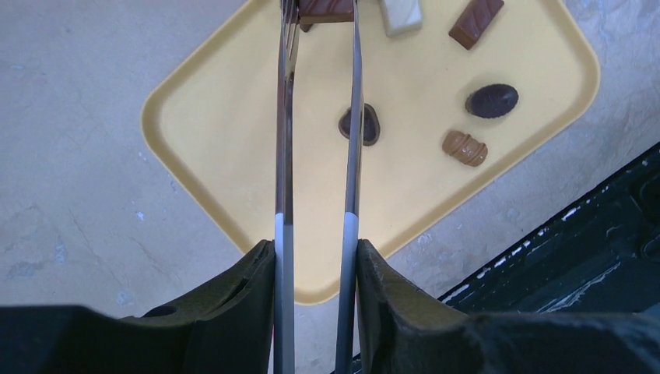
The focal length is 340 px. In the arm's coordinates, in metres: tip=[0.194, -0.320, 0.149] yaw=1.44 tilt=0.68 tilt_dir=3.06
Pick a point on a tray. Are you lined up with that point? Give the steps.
Tray: pixel (209, 108)
Where the gripper would land, going straight down: (331, 195)
Error right in the image ≈ -0.098 m
Error up in the image ≈ 0.070 m
Image right, in the arm's axes = (cos(yaw), sin(yaw)) = (cos(1.44), sin(1.44)) = (0.130, 0.991)
Image up, in the arm's axes = (-sin(yaw), cos(yaw)) = (-0.991, 0.130)
Move = error right × image right + error up × image up = -0.098 × (0.130, 0.991) + 0.070 × (-0.991, 0.130) = (-0.082, -0.088) m
Goal = tip + move = (0.194, -0.320) + (-0.082, -0.088) = (0.112, -0.408) m
Distance to move = √((-0.082)² + (-0.088)²) = 0.120 m
Lined up (within 0.02 m)? 0.120 ≥ 0.02, so no
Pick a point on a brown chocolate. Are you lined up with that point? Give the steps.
Brown chocolate: pixel (461, 146)
Where the gripper would land, going straight down: (331, 195)
Error right in the image ≈ 0.100 m
Error up in the image ≈ 0.041 m
Image right, in the arm's axes = (cos(yaw), sin(yaw)) = (cos(1.44), sin(1.44)) = (0.130, 0.991)
Image up, in the arm's axes = (-sin(yaw), cos(yaw)) = (-0.991, 0.130)
Move = error right × image right + error up × image up = 0.100 × (0.130, 0.991) + 0.041 × (-0.991, 0.130) = (-0.028, 0.104) m
Goal = tip + move = (0.194, -0.320) + (-0.028, 0.104) = (0.166, -0.216) m
Distance to move = √((-0.028)² + 0.104²) = 0.108 m
Lined up (within 0.02 m)? 0.108 ≥ 0.02, so no
